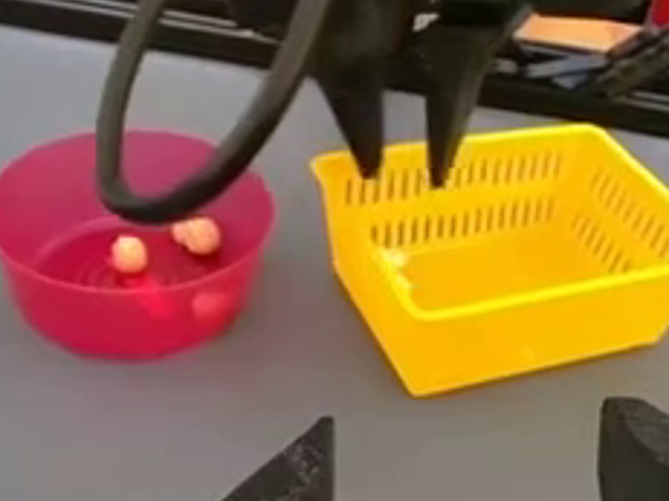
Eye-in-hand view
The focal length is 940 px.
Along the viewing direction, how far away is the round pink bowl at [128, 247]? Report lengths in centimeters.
41.1cm.
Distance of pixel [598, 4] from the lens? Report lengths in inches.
11.3in.
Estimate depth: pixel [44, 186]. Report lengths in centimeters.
42.0cm.
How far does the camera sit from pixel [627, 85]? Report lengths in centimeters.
57.0cm.
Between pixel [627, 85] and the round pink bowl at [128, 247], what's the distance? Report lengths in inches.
12.9in.
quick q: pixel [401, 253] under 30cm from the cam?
No.
